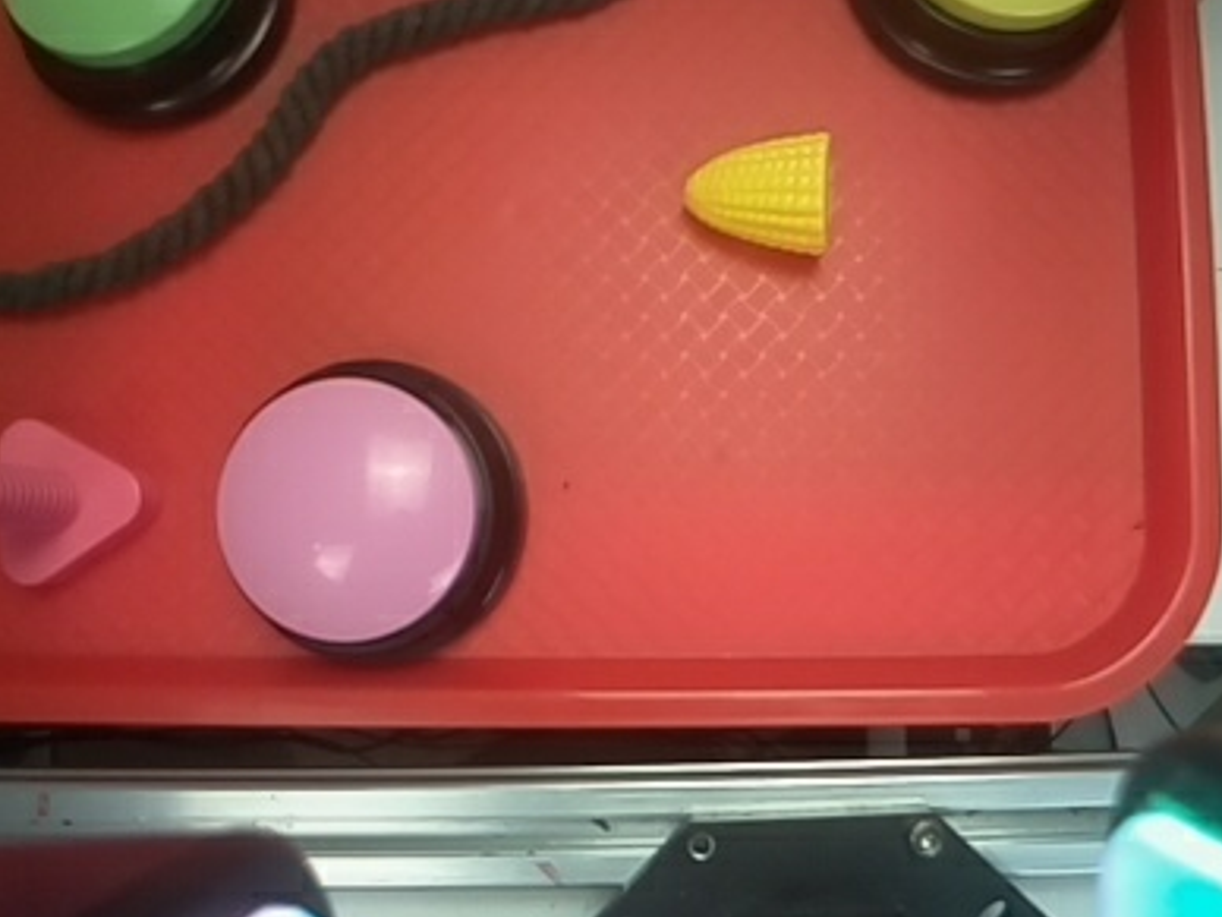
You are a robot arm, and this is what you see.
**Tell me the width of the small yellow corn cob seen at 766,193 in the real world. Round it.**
0.03m

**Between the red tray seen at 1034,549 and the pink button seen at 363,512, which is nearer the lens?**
the pink button

